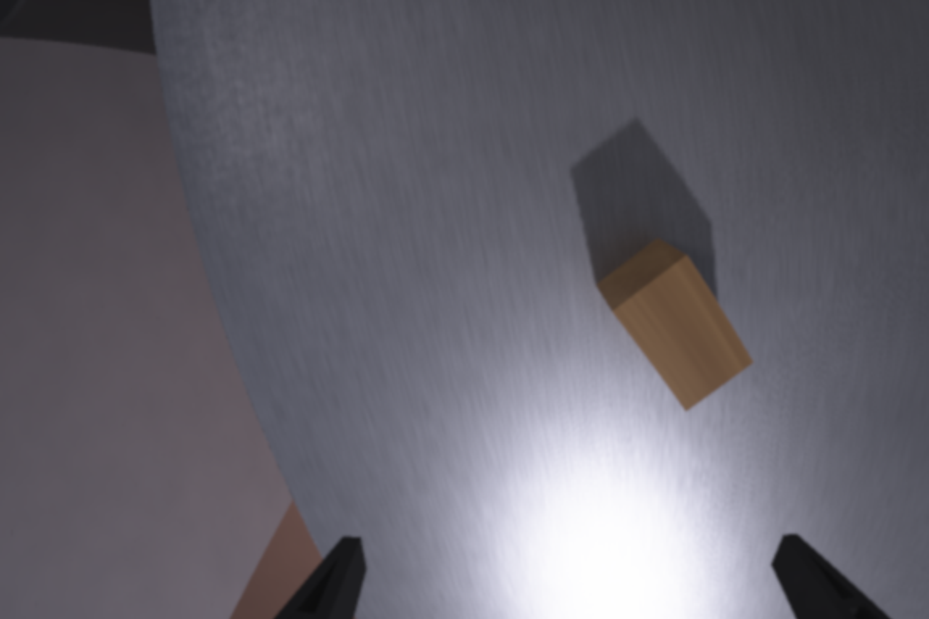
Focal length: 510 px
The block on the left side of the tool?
no
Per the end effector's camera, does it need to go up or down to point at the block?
up
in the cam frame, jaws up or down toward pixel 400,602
down
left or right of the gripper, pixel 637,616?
right
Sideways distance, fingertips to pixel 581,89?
right: 0.015 metres
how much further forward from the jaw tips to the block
0.105 metres
